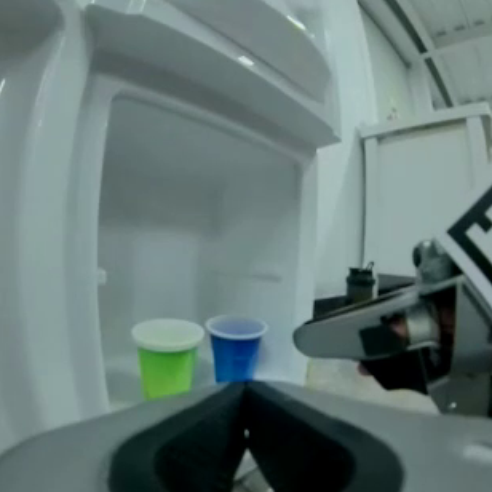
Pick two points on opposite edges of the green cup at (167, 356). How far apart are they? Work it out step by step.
Actual size ≈ 6.0 cm
Edges: (139, 361), (199, 351)
Size in pixels = √((199 - 139)² + (361 - 351)²) = 61 px
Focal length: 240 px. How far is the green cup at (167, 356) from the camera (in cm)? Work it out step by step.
Distance from the camera = focal length × actual size / size in pixels = 240 × 6.0 / 61 = 23.6 cm
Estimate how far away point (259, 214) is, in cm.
34.3
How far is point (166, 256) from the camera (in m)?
0.351
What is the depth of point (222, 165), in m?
0.316
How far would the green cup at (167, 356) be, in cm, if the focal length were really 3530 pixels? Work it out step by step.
Distance from the camera = focal length × actual size / size in pixels = 3530 × 6.0 / 61 = 347.2 cm
